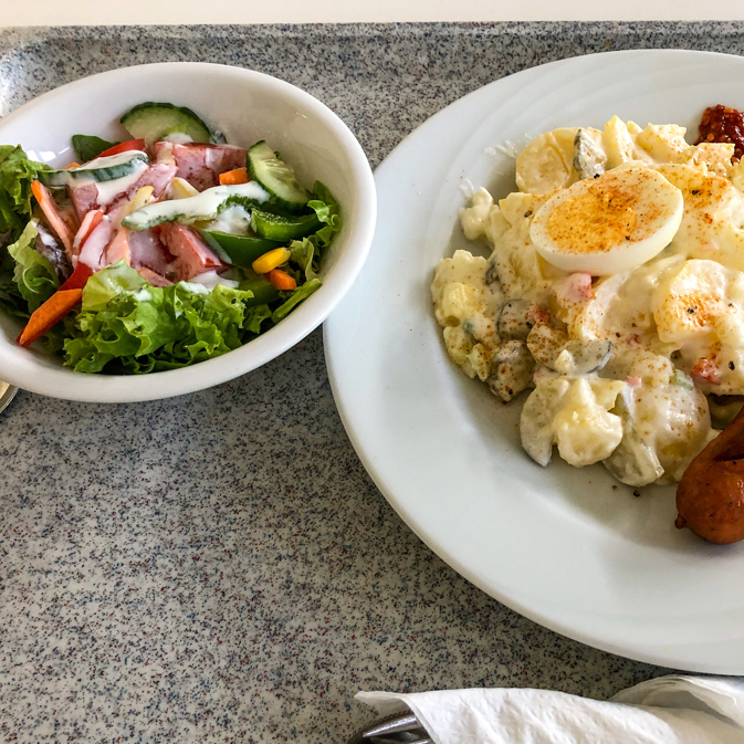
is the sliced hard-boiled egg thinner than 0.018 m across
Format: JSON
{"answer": false}
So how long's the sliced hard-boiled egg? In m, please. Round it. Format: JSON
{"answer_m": 0.06}
